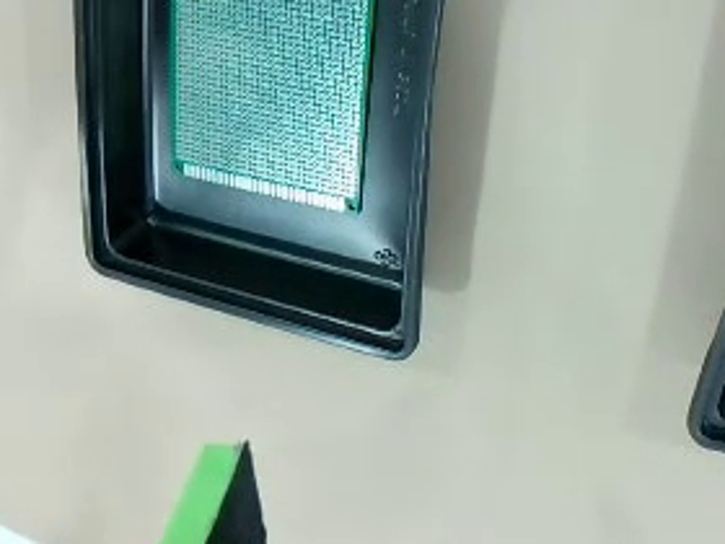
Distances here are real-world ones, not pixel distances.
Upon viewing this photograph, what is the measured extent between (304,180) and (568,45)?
0.363 feet

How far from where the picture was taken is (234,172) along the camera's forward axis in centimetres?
35.0

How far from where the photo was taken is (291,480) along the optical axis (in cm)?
41.3

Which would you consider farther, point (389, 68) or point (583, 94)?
point (389, 68)

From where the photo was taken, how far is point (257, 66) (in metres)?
0.327

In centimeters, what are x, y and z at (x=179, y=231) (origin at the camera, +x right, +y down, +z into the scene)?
(-7.4, -1.5, 36.9)

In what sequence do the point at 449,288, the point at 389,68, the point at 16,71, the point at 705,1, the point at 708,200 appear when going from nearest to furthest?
the point at 705,1 < the point at 708,200 < the point at 389,68 < the point at 449,288 < the point at 16,71

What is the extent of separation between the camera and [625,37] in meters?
0.274

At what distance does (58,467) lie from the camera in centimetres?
47.9

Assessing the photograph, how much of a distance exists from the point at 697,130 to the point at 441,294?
11.2 centimetres

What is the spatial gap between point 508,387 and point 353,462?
3.32 inches

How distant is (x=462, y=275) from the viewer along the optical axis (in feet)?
1.092

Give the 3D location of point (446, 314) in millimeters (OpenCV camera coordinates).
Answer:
(31, 16, 343)

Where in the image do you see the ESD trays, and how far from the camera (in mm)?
(425, 19), 266 mm

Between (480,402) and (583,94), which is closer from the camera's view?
(583,94)

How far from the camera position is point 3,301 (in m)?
0.437

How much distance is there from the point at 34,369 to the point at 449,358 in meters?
0.222

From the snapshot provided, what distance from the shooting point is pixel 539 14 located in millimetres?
281
